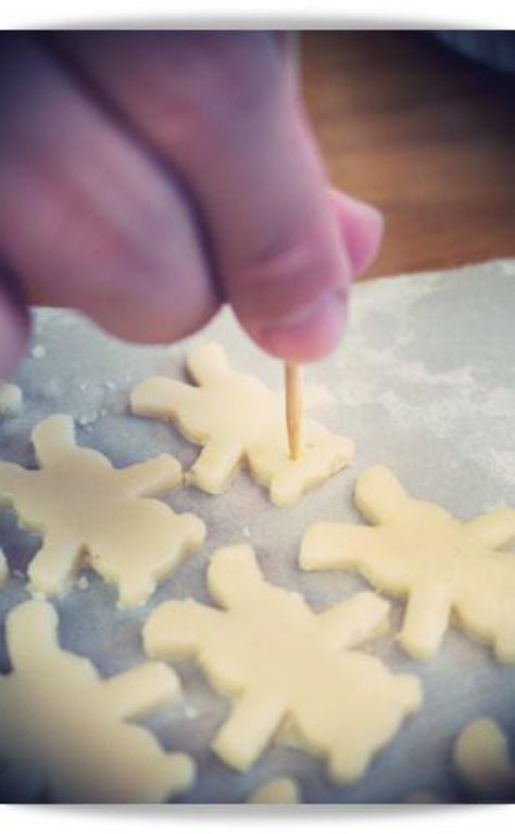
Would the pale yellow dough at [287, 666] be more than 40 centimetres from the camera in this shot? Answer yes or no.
No
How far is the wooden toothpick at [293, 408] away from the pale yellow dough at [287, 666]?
Approximately 5.5 centimetres
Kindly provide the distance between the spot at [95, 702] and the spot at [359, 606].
Approximately 4.8 centimetres
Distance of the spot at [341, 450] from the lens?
Approximately 35.6 centimetres
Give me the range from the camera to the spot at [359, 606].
Approximately 31.9 centimetres
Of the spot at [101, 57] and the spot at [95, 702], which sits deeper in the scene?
The spot at [95, 702]
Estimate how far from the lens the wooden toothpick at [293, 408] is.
Approximately 34.5 centimetres
